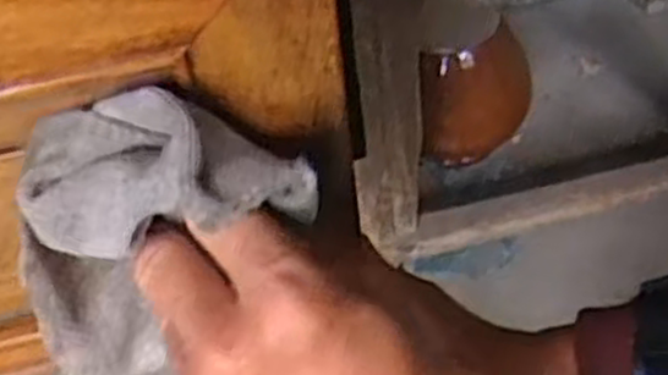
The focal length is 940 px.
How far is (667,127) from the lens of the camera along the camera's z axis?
1.294m

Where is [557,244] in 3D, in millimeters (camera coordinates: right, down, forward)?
(268, 69, 1114)

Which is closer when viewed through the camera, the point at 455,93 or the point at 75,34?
the point at 75,34

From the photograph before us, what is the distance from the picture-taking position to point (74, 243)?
1.062 feet

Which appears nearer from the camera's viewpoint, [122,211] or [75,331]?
[122,211]

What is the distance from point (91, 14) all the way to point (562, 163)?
107.2cm

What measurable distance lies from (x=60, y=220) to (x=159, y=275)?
0.038 meters

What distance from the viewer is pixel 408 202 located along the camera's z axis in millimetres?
1057

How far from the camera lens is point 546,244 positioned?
111.2cm

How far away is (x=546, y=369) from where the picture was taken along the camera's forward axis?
1.477 ft

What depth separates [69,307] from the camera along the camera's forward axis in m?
0.363

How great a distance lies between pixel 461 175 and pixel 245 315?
38.99 inches

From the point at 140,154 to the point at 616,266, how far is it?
90.3 cm

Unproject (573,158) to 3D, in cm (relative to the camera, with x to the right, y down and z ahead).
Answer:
(33.2, -4.1, 129.1)

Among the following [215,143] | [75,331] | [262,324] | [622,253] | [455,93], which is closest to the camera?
[262,324]

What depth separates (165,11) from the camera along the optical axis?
297 mm

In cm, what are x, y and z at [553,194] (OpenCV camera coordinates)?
(25.9, 0.9, 109.6)

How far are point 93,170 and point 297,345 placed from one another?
96 millimetres

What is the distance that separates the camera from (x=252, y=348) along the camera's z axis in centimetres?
27.7

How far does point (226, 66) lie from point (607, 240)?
885mm

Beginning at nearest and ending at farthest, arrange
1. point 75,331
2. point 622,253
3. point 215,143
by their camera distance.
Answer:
point 215,143, point 75,331, point 622,253

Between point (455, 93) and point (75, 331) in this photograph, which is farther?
point (455, 93)
